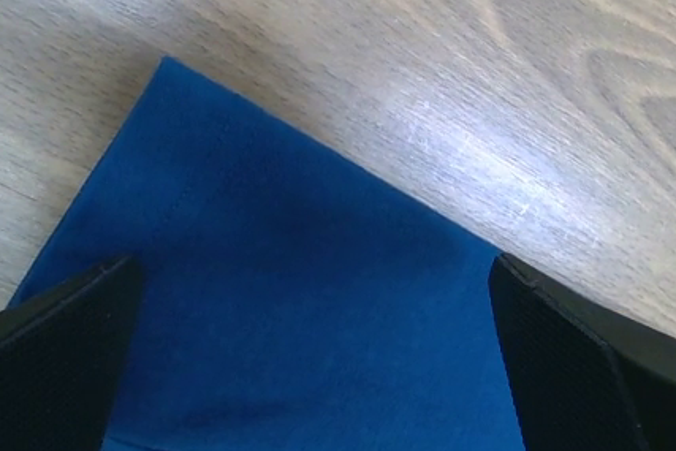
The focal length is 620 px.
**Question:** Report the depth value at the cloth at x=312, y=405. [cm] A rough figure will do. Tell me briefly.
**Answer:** Depth: 17 centimeters.

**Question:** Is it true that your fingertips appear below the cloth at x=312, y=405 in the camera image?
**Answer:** No.

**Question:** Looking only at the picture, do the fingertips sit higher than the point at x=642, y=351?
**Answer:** Yes.

